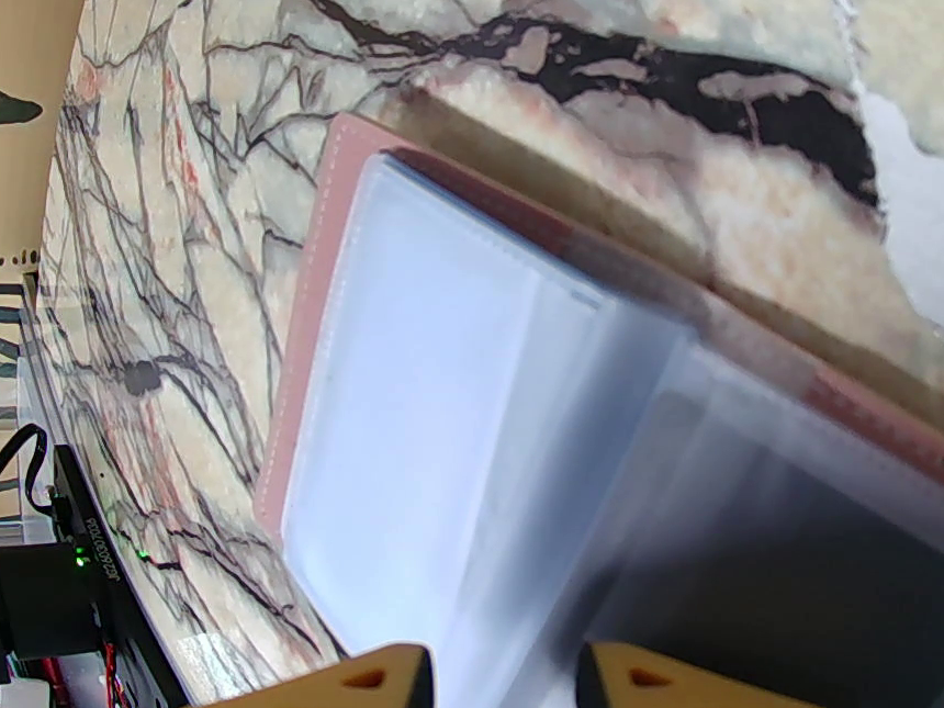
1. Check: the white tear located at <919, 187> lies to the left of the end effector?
no
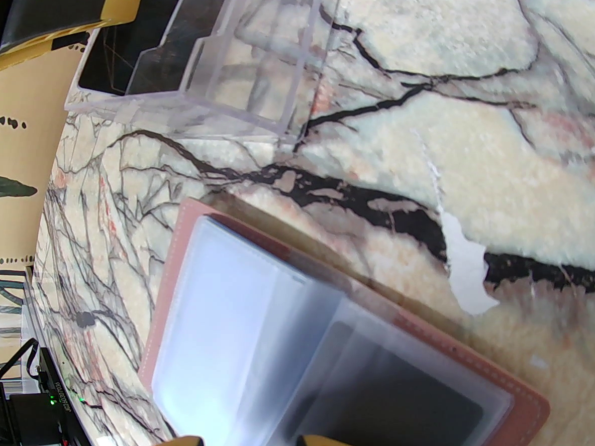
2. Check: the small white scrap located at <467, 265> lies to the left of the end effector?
no
